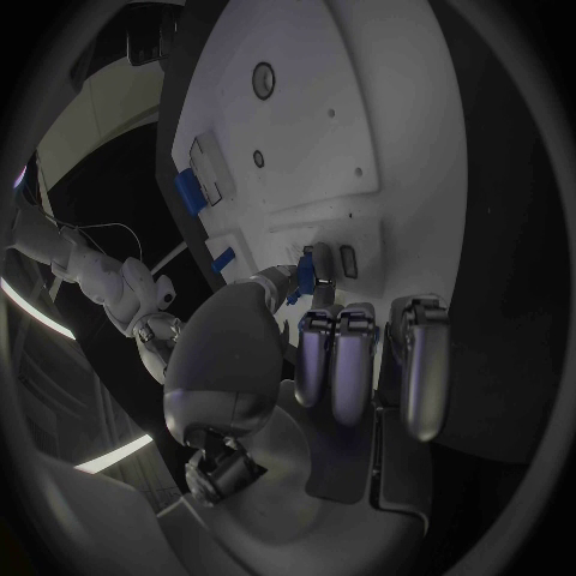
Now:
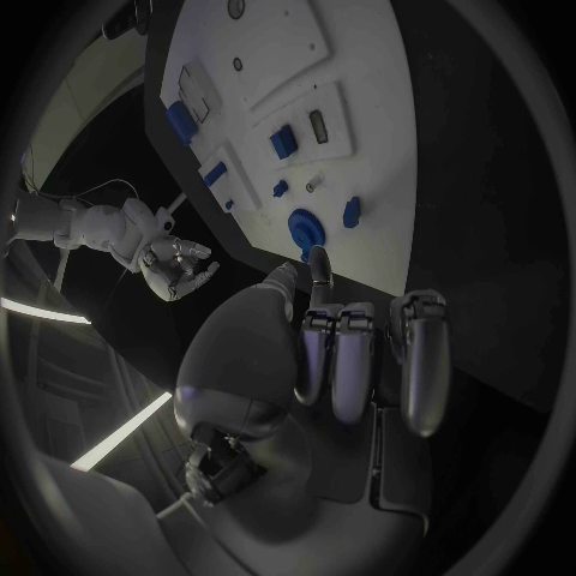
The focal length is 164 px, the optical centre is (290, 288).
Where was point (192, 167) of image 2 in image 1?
[199, 232]
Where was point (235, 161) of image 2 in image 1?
[246, 252]
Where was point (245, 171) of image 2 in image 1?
[255, 263]
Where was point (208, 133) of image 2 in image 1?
[218, 214]
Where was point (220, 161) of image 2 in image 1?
[229, 247]
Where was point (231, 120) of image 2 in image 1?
[245, 212]
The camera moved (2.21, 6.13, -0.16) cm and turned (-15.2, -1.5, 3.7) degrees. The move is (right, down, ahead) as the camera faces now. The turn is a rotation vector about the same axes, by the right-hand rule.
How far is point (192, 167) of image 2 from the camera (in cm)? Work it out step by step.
Same point in image 1: (199, 232)
Lens distortion: too large to triangulate
Depth ~ 35.2 cm
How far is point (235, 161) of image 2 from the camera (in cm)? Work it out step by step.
Same point in image 1: (246, 252)
Lens distortion: too large to triangulate
Depth ~ 21.8 cm
